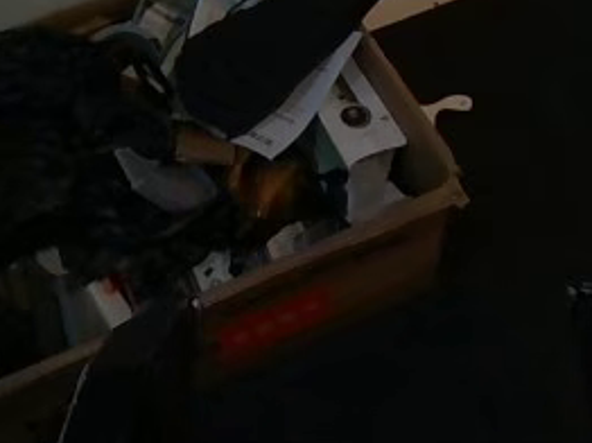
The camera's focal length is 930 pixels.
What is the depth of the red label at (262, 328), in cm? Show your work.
True span ≈ 9.0 cm
Opposite edges: (218, 350), (329, 295)
Span in pixels = sqrt((329 - 218)^2 + (350 - 295)^2) = 124 px
Depth = focal length * true span / span in pixels = 930 * 9.0 / 124 = 67.5 cm
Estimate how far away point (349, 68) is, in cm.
72.4
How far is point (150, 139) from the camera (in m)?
0.65
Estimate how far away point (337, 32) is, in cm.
70.4
